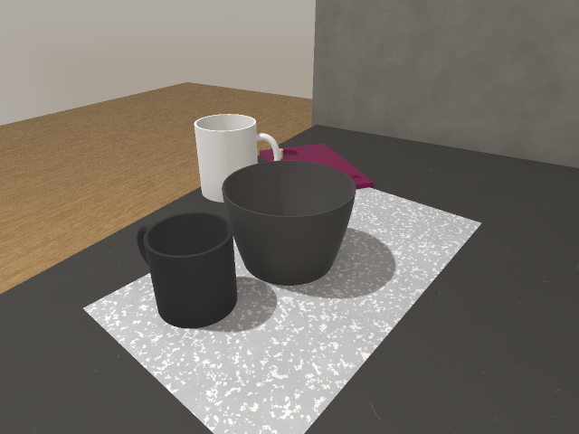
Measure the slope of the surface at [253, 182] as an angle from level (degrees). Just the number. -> 83
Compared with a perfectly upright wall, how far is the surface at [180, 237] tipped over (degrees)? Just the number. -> 0
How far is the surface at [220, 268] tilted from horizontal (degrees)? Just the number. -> 90
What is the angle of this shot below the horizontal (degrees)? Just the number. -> 29
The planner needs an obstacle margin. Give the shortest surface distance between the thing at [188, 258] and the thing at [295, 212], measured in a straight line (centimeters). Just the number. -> 0.9
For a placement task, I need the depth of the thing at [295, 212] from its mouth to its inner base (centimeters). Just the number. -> 8.6
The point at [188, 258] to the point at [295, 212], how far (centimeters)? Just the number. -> 20.2
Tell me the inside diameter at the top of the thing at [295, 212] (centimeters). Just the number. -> 13.8
